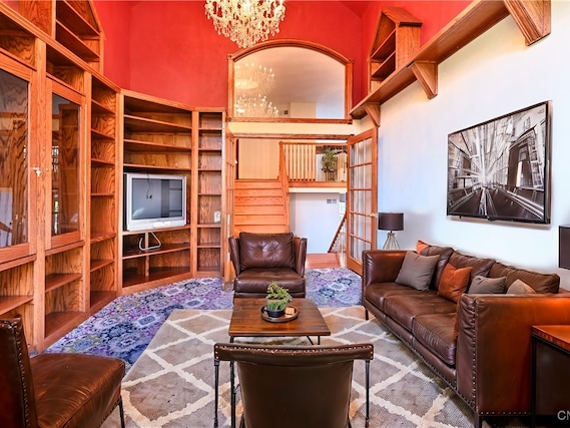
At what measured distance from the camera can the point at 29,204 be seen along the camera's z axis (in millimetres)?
2757

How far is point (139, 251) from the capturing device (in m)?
5.09

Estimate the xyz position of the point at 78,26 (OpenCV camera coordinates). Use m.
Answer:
(-2.54, -2.30, 4.20)

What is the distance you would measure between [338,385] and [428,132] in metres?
3.64

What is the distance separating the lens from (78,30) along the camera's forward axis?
430cm

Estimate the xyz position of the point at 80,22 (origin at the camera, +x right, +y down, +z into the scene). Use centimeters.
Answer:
(-244, -228, 407)

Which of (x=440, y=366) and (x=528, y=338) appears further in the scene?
(x=440, y=366)

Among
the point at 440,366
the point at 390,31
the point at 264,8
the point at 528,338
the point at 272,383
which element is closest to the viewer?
the point at 272,383

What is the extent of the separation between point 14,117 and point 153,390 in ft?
7.51

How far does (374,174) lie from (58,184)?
4.05m

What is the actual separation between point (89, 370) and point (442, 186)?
3680mm

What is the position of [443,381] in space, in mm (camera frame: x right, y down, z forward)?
(1128, 1194, 2497)

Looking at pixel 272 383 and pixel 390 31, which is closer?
pixel 272 383

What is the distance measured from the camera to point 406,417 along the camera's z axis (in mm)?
2093

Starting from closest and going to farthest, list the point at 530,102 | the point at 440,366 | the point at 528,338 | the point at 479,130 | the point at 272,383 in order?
1. the point at 272,383
2. the point at 528,338
3. the point at 440,366
4. the point at 530,102
5. the point at 479,130

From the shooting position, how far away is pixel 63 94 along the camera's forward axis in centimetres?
320

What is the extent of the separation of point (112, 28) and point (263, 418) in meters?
6.03

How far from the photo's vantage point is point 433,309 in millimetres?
2752

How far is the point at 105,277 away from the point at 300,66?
5.44 meters

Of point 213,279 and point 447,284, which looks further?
point 213,279

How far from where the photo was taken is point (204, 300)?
4427 mm

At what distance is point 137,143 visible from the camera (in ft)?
16.3

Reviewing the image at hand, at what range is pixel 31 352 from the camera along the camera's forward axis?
2.85 metres
